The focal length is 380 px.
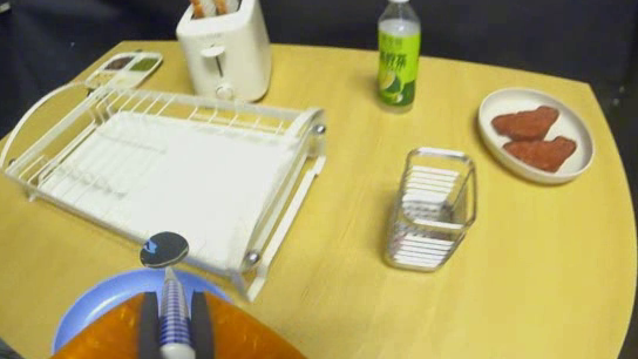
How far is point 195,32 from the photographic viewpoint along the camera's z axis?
1.706 ft

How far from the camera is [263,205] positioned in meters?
0.37

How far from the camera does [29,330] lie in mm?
330

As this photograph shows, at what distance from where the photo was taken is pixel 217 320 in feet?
0.40

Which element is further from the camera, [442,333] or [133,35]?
[133,35]

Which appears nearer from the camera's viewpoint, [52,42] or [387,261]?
[387,261]

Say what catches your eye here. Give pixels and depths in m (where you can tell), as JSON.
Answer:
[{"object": "blue plate", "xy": [88, 309], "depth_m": 0.333}, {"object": "spoon", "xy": [169, 291]}]

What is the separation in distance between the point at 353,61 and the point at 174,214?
0.48 m

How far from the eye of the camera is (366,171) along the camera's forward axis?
1.709 ft

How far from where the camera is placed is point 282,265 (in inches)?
16.56

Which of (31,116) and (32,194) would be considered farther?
(31,116)

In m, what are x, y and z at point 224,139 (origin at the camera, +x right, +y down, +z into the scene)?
(-0.139, -0.069, 0.555)

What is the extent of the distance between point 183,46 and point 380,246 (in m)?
0.44

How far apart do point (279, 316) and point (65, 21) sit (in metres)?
1.06

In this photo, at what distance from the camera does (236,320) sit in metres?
0.12

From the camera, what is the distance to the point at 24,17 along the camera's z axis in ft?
2.56

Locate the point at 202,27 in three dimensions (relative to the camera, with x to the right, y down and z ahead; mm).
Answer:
(-166, -266, 525)

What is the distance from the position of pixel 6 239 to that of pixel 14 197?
0.10 meters
